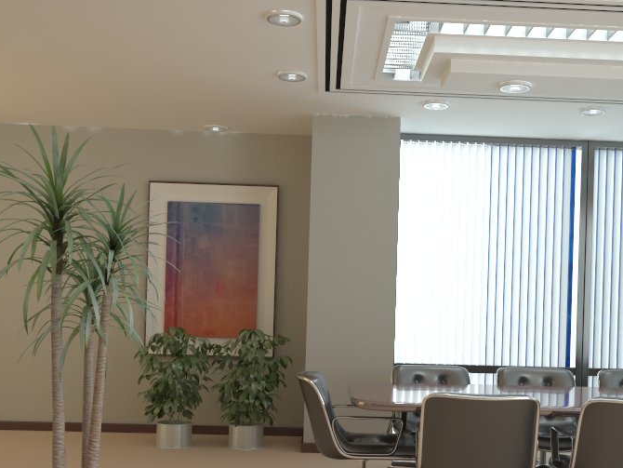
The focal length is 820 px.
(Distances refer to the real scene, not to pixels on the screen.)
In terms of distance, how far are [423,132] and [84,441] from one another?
5260 millimetres

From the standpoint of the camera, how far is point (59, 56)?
6120mm

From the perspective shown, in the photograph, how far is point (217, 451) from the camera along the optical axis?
7191 mm

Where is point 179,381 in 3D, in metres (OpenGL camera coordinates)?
(-1.16, -1.31, -7.26)

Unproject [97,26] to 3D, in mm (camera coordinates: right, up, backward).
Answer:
(-1351, 1302, -5435)

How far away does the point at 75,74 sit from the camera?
659 centimetres

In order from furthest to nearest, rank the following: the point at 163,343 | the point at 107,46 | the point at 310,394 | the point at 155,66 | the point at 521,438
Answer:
the point at 163,343
the point at 155,66
the point at 107,46
the point at 310,394
the point at 521,438

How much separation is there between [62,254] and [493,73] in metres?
3.09

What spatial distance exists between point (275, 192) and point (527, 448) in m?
4.51

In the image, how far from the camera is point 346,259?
24.2 ft

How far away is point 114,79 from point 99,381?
11.9 ft

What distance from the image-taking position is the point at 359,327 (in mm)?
7330

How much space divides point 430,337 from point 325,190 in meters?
1.86

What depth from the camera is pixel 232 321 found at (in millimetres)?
8236

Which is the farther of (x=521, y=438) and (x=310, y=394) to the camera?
(x=310, y=394)

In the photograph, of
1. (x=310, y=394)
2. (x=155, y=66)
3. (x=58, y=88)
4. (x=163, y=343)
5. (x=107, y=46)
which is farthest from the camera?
(x=163, y=343)

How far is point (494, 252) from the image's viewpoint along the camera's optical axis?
8139 mm

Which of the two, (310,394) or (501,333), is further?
(501,333)

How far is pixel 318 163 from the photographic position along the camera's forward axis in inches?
294

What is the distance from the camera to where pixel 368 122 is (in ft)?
24.6

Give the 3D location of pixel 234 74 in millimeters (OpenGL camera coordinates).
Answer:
(-573, 1192, -6384)

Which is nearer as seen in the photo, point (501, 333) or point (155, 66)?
point (155, 66)

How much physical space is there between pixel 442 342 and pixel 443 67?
332cm
